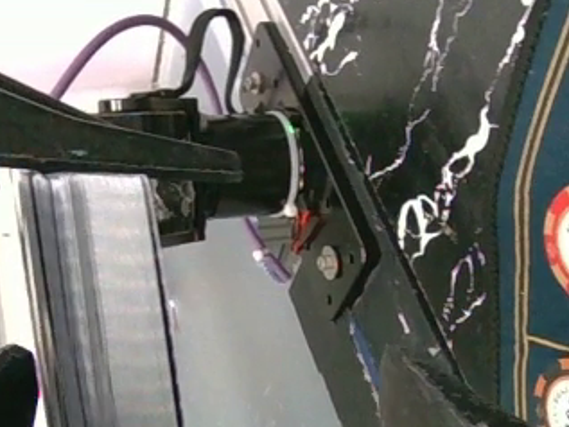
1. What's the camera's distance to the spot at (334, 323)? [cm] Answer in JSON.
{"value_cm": 46.2}
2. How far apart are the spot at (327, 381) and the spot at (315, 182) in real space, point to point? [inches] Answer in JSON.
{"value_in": 4.9}
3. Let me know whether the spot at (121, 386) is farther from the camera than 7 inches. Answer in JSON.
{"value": false}
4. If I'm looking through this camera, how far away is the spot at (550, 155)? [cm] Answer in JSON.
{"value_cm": 27.9}
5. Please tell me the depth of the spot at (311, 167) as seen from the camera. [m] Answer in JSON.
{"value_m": 0.460}
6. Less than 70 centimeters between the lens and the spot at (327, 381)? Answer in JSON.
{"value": true}
